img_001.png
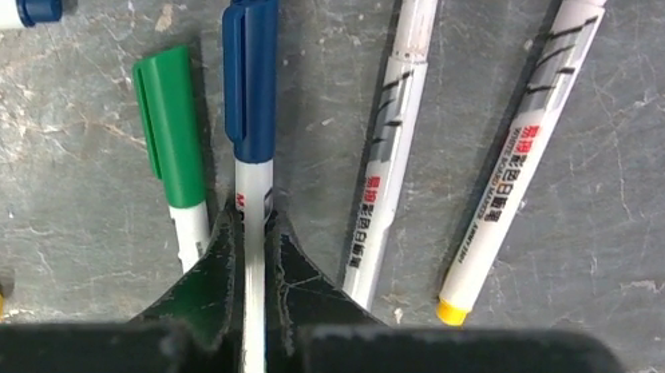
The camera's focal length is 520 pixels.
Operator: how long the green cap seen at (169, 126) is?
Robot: 40 millimetres
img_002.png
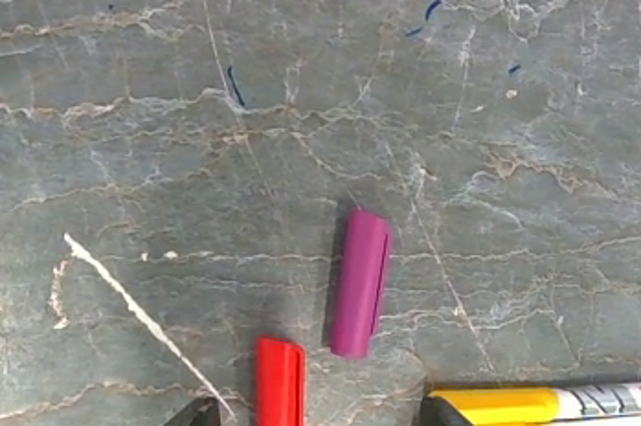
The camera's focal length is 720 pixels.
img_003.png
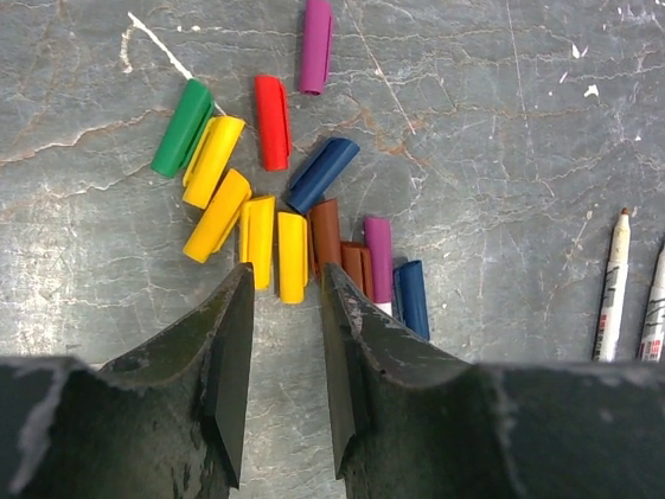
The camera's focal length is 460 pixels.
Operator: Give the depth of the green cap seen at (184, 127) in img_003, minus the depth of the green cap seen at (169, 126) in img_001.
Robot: 64 millimetres
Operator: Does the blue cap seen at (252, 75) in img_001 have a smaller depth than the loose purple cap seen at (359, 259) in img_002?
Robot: Yep
